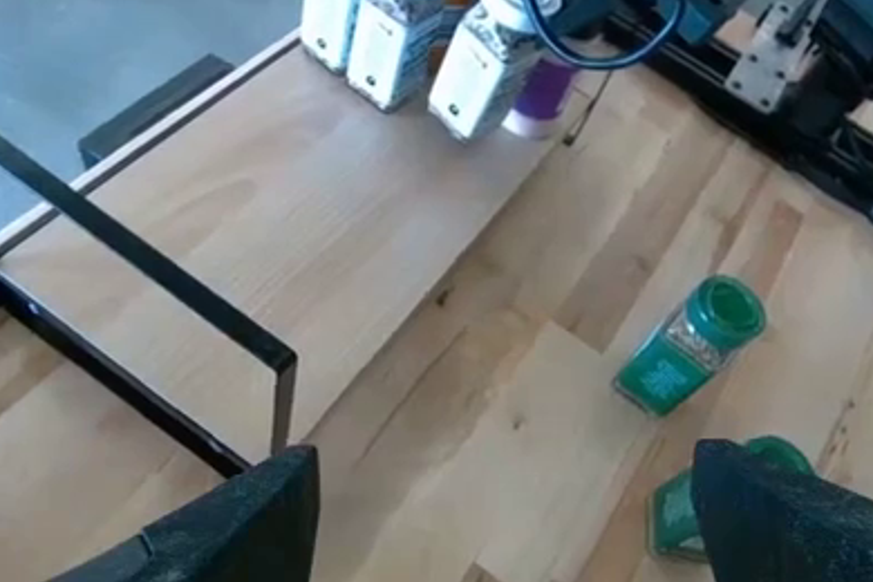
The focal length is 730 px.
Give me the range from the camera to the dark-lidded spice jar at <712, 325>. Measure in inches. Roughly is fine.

16

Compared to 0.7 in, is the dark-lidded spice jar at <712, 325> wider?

yes

